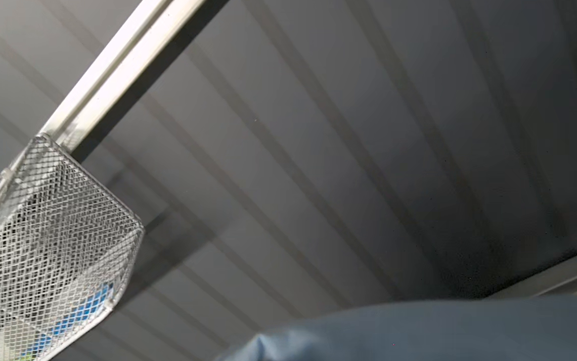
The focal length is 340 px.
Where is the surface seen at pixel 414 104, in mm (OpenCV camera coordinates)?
(105, -60, 335)

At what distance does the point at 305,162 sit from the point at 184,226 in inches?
5.56

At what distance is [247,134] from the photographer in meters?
0.319

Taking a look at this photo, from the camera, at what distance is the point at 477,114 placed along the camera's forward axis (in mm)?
350

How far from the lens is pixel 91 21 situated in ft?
0.817

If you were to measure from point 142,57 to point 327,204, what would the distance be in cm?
22.2

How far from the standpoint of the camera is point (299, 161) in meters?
0.341

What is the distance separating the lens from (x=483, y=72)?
33.2cm

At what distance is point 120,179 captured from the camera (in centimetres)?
31.7

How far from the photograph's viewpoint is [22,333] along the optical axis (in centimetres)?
25.9

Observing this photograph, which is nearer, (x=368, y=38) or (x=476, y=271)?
(x=368, y=38)

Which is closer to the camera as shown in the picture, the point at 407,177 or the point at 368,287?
the point at 407,177

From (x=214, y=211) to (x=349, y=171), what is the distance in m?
0.140

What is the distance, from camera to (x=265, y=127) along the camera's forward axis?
1.045ft

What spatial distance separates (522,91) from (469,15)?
8.6 cm

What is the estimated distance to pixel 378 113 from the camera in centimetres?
33.2

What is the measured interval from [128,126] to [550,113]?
1.238 ft

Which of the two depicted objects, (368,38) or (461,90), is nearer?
(368,38)

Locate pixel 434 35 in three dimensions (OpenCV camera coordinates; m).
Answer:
(0.109, -0.104, 0.309)

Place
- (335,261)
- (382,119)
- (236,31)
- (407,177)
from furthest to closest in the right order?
(335,261)
(407,177)
(382,119)
(236,31)

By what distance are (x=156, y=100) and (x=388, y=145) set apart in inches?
8.56

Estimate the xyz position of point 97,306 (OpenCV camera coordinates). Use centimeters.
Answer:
(-14.6, 9.0, 23.1)

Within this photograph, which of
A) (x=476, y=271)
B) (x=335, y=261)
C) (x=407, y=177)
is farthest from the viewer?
(x=476, y=271)
